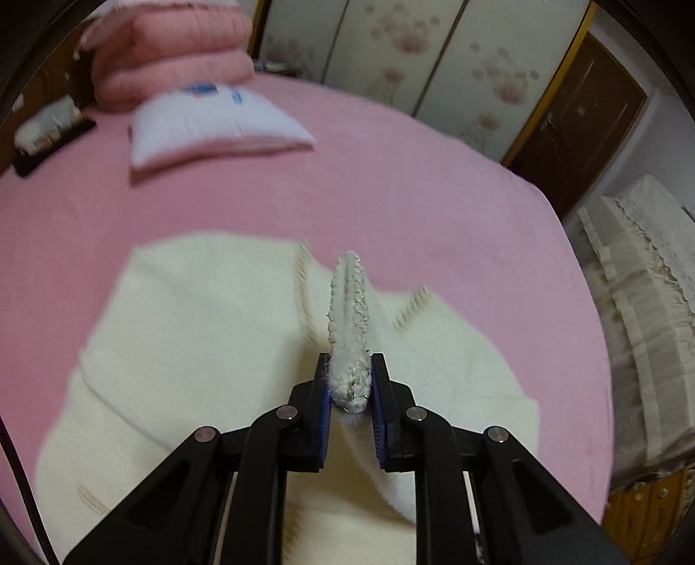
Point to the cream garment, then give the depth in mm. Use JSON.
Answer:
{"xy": [196, 326], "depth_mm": 247}

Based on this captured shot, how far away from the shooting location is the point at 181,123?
35.4 cm

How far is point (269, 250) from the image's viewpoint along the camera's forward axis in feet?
1.090

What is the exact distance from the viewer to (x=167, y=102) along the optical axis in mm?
354

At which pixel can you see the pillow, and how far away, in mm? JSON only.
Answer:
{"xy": [209, 126], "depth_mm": 384}

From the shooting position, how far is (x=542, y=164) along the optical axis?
1794 mm

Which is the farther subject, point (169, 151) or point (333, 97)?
point (333, 97)

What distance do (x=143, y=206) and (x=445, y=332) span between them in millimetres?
491

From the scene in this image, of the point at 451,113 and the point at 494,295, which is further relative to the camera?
the point at 451,113

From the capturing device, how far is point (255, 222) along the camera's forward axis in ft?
1.202

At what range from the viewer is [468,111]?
1.327 m

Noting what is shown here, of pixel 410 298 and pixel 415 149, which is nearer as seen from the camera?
pixel 410 298

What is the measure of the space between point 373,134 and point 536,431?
2.715 feet

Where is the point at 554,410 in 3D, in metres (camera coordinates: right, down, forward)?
(0.330, 0.181, 0.299)

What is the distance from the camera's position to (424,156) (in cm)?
70.9

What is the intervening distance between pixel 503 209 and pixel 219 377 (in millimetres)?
782

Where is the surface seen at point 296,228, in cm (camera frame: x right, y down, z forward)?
(-7.2, -9.7, 38.0)

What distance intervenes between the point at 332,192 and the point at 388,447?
0.455 meters

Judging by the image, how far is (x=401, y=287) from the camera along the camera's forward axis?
36.4 cm

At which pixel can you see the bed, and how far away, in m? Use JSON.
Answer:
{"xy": [391, 174], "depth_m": 0.567}
